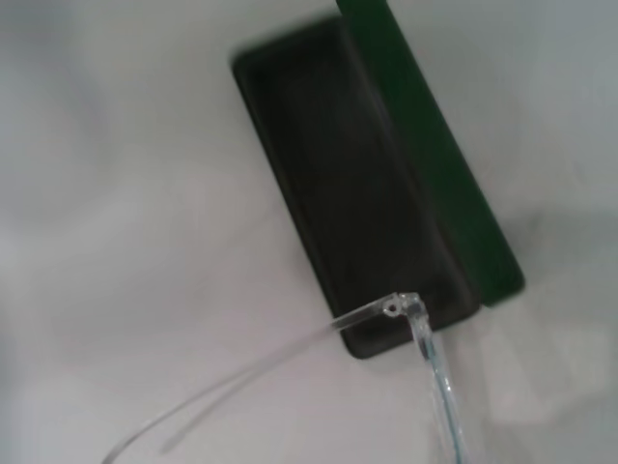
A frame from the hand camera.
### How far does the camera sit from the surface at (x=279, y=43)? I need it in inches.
about 11.7in

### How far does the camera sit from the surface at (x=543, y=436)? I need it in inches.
about 9.8in

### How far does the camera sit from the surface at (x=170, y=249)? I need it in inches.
about 11.0in

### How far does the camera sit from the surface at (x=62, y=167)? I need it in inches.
about 11.4in

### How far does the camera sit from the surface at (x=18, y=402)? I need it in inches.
about 10.5in

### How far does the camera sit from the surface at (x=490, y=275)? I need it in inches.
about 10.4in

